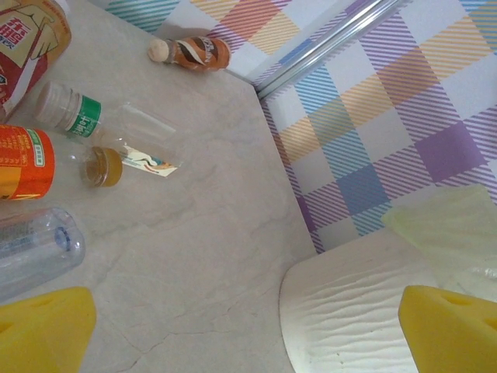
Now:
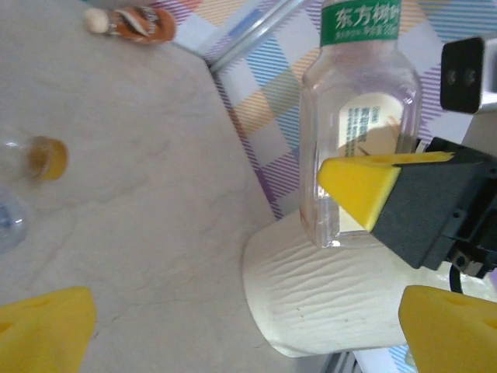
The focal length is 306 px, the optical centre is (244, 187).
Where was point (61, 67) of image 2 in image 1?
[124, 93]
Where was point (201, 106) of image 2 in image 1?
[248, 132]
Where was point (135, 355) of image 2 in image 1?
out of view
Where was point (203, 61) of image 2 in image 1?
[252, 87]
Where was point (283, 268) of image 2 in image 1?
[323, 307]
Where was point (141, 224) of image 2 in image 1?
[185, 250]
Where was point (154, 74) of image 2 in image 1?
[206, 100]
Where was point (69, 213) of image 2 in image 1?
[120, 236]
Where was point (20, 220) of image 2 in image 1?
[78, 244]
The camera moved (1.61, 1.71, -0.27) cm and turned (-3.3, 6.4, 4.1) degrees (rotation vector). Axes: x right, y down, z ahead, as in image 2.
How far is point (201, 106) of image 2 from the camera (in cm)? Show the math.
Match in image 1: (248, 132)
Lens distortion: small
Without the rotation = (248, 132) rotated by (3.3, -6.4, -4.1) degrees = (209, 114)
Disparity in x = 209 − 201 = 8 px, too small to triangulate
Depth ≈ 62.6 cm
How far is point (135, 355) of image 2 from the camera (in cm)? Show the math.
Match in image 1: out of view, so can't triangulate
Depth ≈ 29.4 cm
